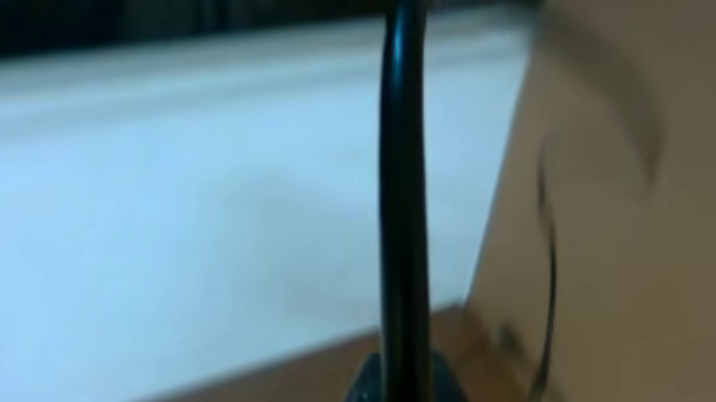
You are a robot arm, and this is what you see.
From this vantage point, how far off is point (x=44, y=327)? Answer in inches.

20.4 in.

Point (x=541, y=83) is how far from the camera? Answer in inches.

20.5 in.

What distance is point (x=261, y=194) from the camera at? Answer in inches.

21.3 in.

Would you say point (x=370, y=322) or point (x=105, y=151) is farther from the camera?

Point (x=370, y=322).

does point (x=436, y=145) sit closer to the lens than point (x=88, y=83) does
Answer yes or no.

No.

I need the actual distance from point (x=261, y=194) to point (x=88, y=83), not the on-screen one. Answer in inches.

6.8 in.

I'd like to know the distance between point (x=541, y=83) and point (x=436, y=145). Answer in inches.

4.8 in.

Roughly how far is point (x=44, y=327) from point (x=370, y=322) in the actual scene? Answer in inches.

14.1 in.

